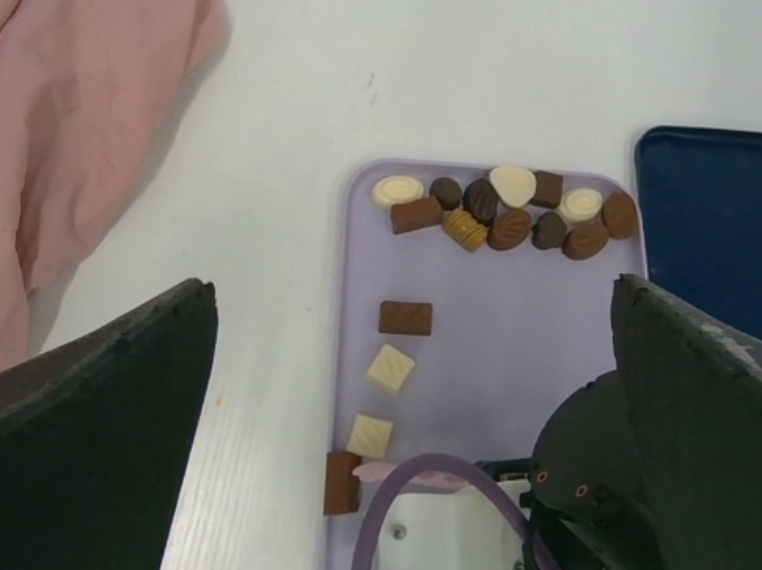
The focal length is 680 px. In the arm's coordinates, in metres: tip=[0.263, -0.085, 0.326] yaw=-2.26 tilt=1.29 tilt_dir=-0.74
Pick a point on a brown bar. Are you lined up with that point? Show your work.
Brown bar: at (402, 317)
Going straight down, the gripper lands at: (346, 426)
Gap right in the picture ≈ 0.035 m
Gap up in the picture ≈ 0.069 m
Picture right, in the arm's axes = (cos(yaw), sin(yaw)) = (cos(-2.26), sin(-2.26)) = (-0.636, -0.772)
Picture up, in the arm's axes = (-sin(yaw), cos(yaw)) = (0.772, -0.636)
Move = gap right * picture right + gap up * picture up = 0.035 * (-0.636, -0.772) + 0.069 * (0.772, -0.636) = (0.031, -0.071) m
Target = tip + move = (0.263, -0.085) + (0.031, -0.071) = (0.294, -0.156) m
Length of the move = sqrt(0.031^2 + (-0.071)^2) = 0.077 m
Lined up (within 0.02 m)? 0.077 >= 0.02, so no
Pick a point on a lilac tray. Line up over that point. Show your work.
Lilac tray: at (519, 346)
Going straight down, the gripper lands at: (346, 426)
Gap right in the picture ≈ 0.117 m
Gap up in the picture ≈ 0.053 m
Picture right, in the arm's axes = (cos(yaw), sin(yaw)) = (cos(-2.26), sin(-2.26)) = (-0.636, -0.772)
Picture up, in the arm's axes = (-sin(yaw), cos(yaw)) = (0.772, -0.636)
Move = gap right * picture right + gap up * picture up = 0.117 * (-0.636, -0.772) + 0.053 * (0.772, -0.636) = (-0.033, -0.124) m
Target = tip + move = (0.263, -0.085) + (-0.033, -0.124) = (0.230, -0.209) m
Length of the move = sqrt((-0.033)^2 + (-0.124)^2) = 0.128 m
Lined up before moving (within 0.02 m)? 0.128 >= 0.02, so no
